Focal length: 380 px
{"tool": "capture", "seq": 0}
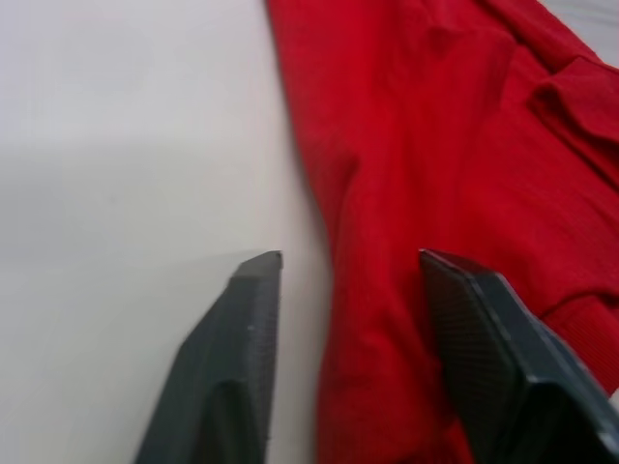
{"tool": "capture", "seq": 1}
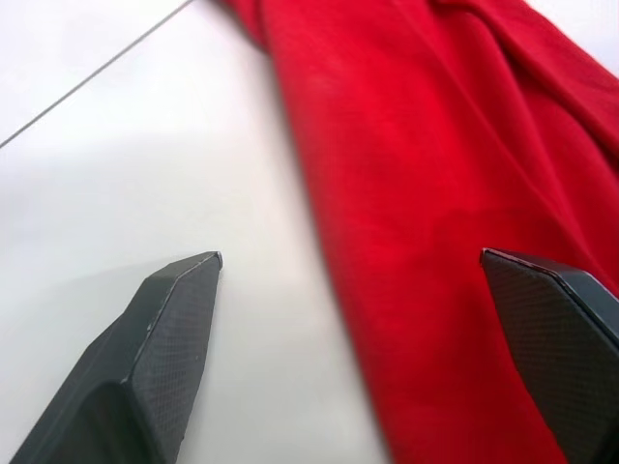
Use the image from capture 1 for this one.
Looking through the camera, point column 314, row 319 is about 10.4 centimeters away.
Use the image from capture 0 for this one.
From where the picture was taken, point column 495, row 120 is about 14.3 centimeters away.
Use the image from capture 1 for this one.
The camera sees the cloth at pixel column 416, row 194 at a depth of 11.3 centimeters.
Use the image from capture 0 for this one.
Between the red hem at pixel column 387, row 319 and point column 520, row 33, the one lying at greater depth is point column 520, row 33.
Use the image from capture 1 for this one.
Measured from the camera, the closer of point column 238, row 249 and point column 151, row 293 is point column 151, row 293.
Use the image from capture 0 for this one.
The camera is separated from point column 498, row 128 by 14.1 centimeters.
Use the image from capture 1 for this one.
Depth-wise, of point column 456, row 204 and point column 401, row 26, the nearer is point column 456, row 204.
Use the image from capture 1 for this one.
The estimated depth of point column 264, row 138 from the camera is 13.3 centimeters.
